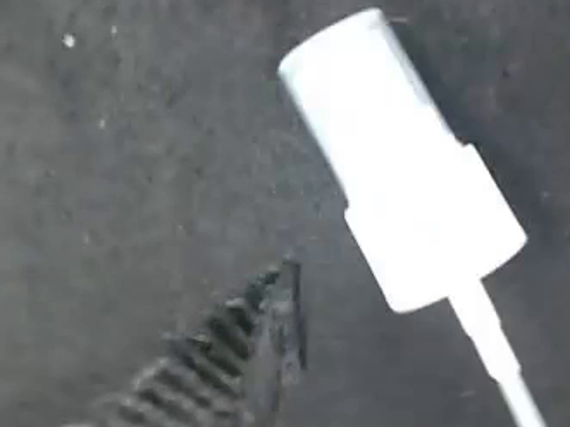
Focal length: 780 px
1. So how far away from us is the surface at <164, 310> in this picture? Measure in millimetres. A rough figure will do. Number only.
157
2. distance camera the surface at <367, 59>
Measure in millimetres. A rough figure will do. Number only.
122
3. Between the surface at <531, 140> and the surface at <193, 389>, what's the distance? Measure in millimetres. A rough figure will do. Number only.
70
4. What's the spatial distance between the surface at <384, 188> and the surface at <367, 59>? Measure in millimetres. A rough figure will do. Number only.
21
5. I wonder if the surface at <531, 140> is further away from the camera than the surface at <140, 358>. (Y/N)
N
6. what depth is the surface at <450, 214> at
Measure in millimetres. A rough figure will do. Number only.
119
